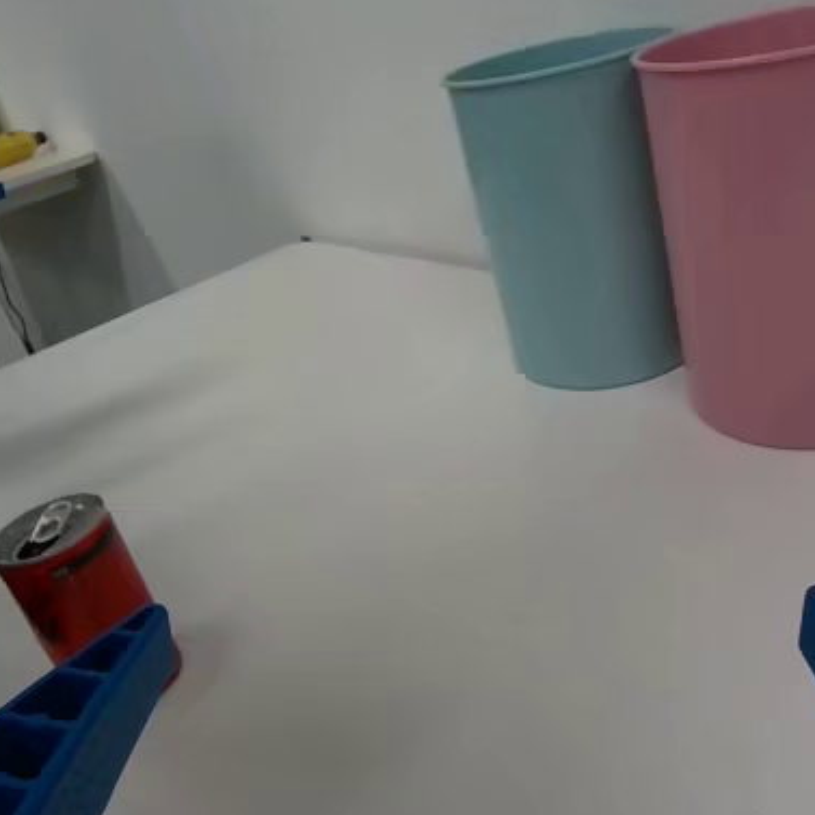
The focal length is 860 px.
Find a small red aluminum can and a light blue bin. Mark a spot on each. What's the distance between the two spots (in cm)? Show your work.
Small red aluminum can: pixel (72, 582), depth ≈ 37.6 cm
Light blue bin: pixel (567, 210), depth ≈ 54.7 cm
Gap across the image ≈ 31.0 cm
Depth gap = 54.7 - 37.6 = 17.1 cm
Total distance = sqrt(gap across the image^2 + depth gap^2) = sqrt(31.0^2 + 17.1^2) = 35.4 cm
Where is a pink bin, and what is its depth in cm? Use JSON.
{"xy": [807, 219], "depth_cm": 42.8}
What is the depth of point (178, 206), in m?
1.49
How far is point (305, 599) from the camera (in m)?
0.47
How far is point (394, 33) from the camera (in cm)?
85.1
